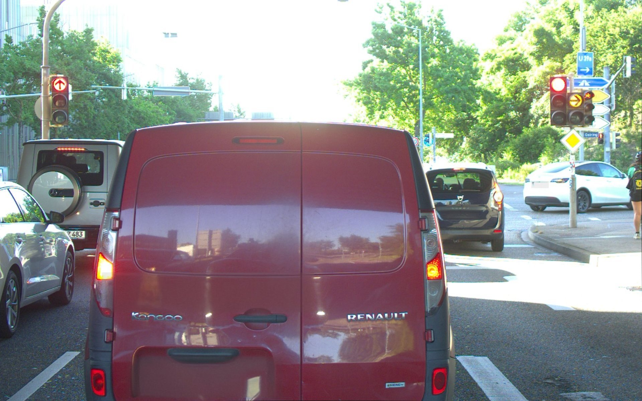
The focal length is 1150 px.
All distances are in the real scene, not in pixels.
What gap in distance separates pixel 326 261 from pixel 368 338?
396 mm

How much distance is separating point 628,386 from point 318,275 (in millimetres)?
4076

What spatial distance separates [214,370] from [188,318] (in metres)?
0.26

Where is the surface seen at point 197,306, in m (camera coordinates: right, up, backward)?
(-0.54, -0.48, -5.06)

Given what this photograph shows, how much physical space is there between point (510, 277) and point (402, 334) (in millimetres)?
11561

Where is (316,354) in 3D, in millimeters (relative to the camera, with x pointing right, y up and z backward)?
(-12, -697, -5079)

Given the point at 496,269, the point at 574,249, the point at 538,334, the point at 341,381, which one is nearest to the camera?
the point at 341,381

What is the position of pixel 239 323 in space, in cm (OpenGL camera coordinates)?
(-35, -56, -508)

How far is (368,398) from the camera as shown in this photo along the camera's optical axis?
505 cm

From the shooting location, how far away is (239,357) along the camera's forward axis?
5073 mm

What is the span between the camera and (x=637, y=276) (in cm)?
1658

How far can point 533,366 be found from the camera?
363 inches

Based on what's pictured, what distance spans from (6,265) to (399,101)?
6651 centimetres

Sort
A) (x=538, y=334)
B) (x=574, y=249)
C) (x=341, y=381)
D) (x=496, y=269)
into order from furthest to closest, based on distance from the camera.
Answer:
1. (x=574, y=249)
2. (x=496, y=269)
3. (x=538, y=334)
4. (x=341, y=381)

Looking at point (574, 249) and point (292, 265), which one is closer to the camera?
point (292, 265)

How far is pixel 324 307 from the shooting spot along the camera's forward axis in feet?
16.6

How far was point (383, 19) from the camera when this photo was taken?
74764 millimetres

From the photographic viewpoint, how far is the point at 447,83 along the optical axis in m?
70.3

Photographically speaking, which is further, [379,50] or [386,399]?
[379,50]

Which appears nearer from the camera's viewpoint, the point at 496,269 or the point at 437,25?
the point at 496,269

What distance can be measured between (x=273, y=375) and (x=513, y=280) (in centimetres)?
1127

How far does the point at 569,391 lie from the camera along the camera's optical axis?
818 centimetres

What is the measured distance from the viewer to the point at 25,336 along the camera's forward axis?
1058cm
